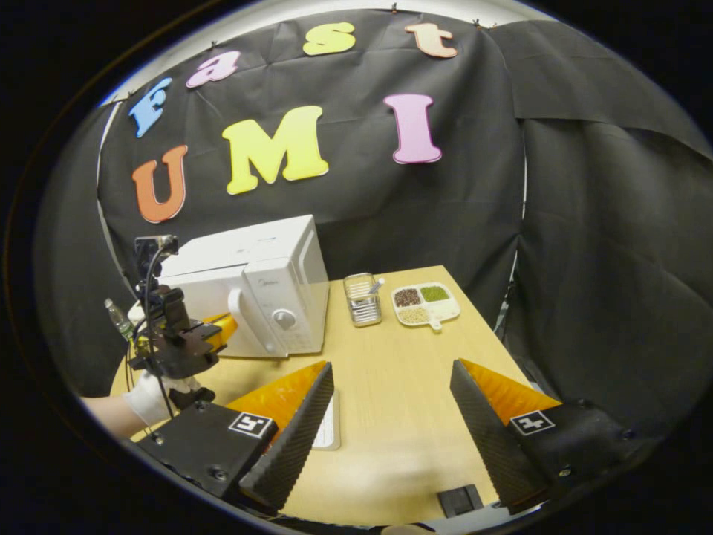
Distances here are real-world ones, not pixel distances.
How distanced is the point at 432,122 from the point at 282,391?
0.84 metres

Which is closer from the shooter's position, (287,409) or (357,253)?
(287,409)

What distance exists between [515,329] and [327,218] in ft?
3.23

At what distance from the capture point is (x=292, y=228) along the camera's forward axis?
539 millimetres

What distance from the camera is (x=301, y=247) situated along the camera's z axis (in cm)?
47.7

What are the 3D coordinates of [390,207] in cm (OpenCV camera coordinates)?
(10.8, -22.4, 74.6)

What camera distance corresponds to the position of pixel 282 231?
20.85 inches

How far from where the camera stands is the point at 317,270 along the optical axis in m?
0.59

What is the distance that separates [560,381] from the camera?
0.54m

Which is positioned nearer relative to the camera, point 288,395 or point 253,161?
point 288,395

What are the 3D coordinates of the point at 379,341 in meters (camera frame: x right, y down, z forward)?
(0.048, 0.187, 0.499)

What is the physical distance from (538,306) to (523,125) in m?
0.79

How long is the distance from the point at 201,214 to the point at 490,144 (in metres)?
1.06

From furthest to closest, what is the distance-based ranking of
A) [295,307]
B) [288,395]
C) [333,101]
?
[333,101] > [295,307] > [288,395]

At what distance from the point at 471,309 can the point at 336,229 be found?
19.90 inches

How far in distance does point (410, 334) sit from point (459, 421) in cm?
25.1

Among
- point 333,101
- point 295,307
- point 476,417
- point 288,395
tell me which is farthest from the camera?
point 333,101

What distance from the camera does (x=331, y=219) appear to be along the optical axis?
762 mm

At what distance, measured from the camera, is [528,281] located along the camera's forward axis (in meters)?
0.76

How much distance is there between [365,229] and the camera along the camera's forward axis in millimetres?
778

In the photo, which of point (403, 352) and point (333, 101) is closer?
point (403, 352)

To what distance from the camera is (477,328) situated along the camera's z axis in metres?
0.47

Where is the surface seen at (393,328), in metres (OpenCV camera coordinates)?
(0.084, 0.163, 0.528)
